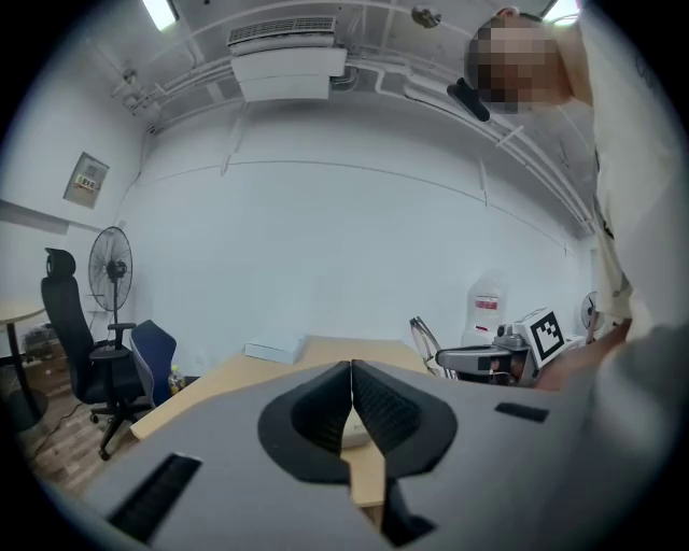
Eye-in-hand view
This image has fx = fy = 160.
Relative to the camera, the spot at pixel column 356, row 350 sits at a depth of 0.912 meters.
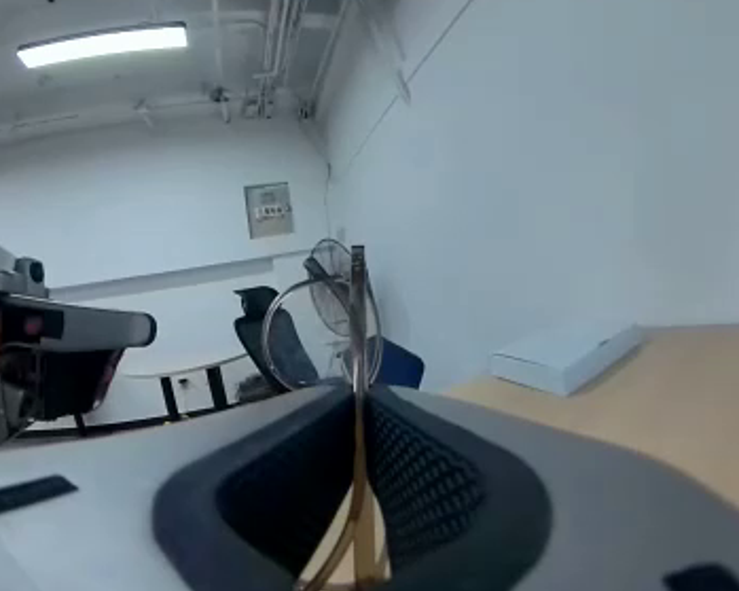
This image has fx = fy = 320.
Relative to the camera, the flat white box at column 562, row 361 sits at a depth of 0.632 meters.
